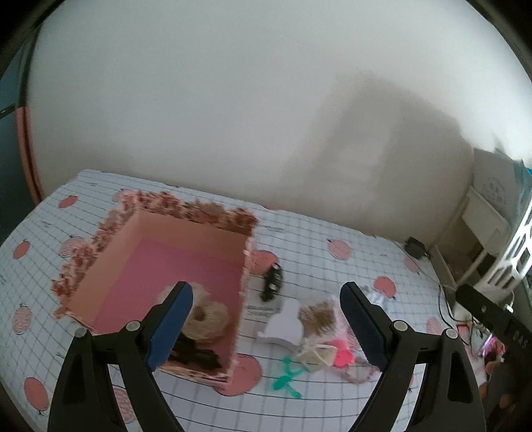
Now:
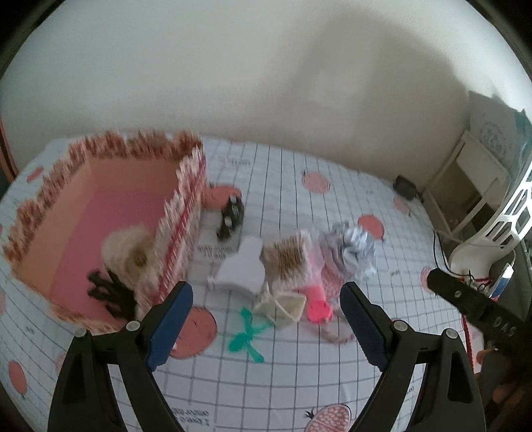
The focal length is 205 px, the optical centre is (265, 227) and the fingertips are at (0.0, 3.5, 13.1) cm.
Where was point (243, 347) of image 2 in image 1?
[284, 387]
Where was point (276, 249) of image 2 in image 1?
[311, 310]
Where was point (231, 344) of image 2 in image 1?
[274, 385]
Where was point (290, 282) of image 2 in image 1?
[323, 336]
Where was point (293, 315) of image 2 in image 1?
[326, 361]
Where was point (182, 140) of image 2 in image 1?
[238, 215]
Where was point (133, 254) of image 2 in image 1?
[193, 310]
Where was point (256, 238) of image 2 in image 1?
[294, 300]
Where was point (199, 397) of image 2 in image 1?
[244, 427]
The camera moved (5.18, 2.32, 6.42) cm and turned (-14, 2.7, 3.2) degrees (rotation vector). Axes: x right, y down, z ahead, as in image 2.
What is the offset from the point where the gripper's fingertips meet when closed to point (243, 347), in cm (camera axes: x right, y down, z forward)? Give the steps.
Match in image 1: (284, 387)
Lens distortion: too large to triangulate
Estimated depth: about 21.5 cm
Right of the camera: about -2.6 cm
Down from the camera: about 14.4 cm
From the fingertips = (right, down, depth) - fingertips = (-2.6, 14.4, 21.5) - (0.0, 3.5, 13.1) = (-2.6, 10.9, 8.4) cm
Between the fingers? no
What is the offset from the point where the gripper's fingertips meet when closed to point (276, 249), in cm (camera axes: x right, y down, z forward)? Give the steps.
Match in image 1: (311, 310)
Lens distortion: too large to triangulate
Estimated depth: about 27.6 cm
Right of the camera = (x - centre x) * depth / focal length = (276 - 265) * 27.6 / 205 = 1.5 cm
Down from the camera = (y - centre y) * depth / focal length = (249 - 227) * 27.6 / 205 = 3.0 cm
From the fingertips = (right, down, depth) - fingertips = (1.5, 3.0, 27.6) - (0.0, 3.5, 13.1) = (1.5, -0.5, 14.5) cm
Between the fingers? no
